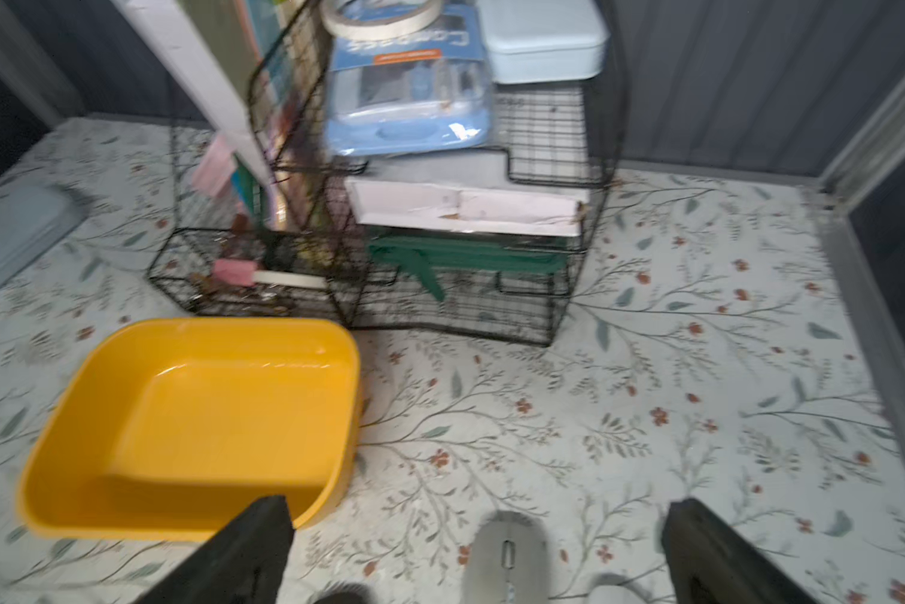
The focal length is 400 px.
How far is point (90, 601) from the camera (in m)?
0.32
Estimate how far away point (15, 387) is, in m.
0.41
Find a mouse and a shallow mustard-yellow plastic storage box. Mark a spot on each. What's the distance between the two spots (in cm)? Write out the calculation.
Mouse: pixel (504, 579), depth ≈ 30.0 cm
Shallow mustard-yellow plastic storage box: pixel (205, 414), depth ≈ 38.6 cm
Gap across the image ≈ 29.6 cm
Depth gap = 38.6 - 30.0 = 8.6 cm
Total distance = √(gap across the image² + depth gap²) = √(29.6² + 8.6²) = 30.8 cm
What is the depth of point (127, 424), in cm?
37.2
